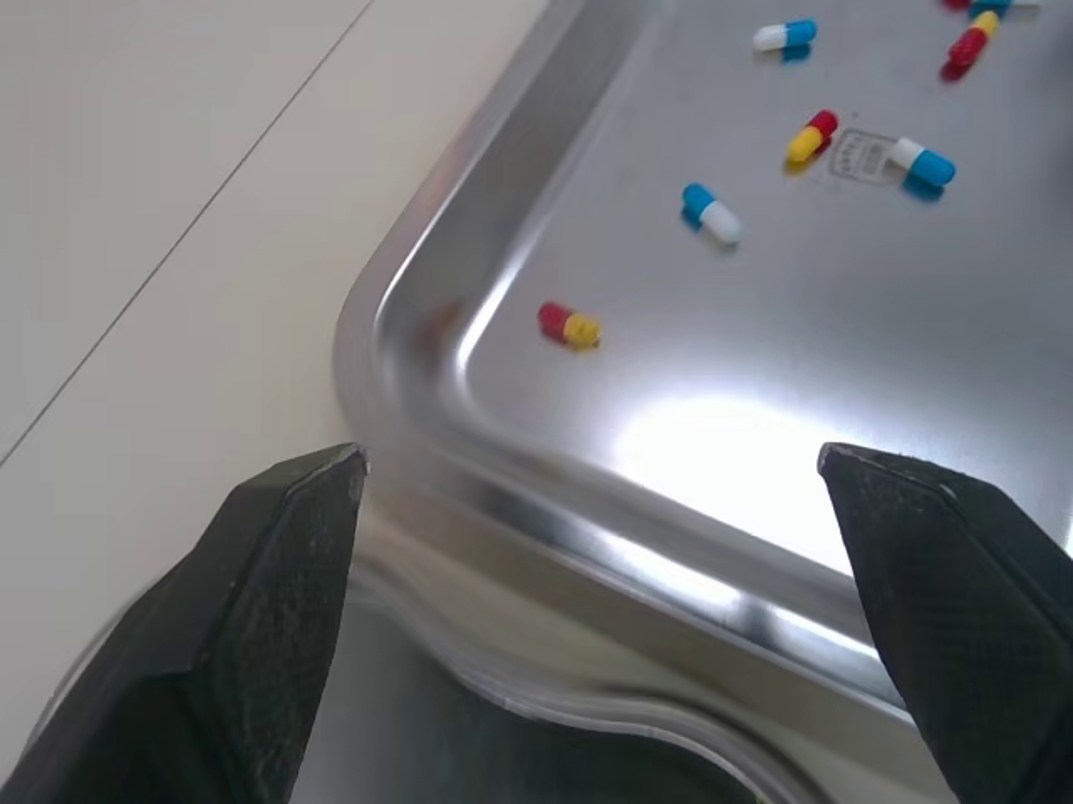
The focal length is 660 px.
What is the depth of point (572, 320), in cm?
17.7
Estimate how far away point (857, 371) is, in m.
0.164
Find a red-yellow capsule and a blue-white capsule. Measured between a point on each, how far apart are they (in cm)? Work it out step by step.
Red-yellow capsule: pixel (564, 325), depth ≈ 17.7 cm
Blue-white capsule: pixel (792, 34), depth ≈ 21.1 cm
Gap in the image plane ≈ 12.4 cm
Depth gap = 21.1 − 17.7 = 3.4 cm
Distance = √(gap in the image plane² + depth gap²) = √(12.4² + 3.4²) = 12.9 cm
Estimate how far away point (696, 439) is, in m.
0.163
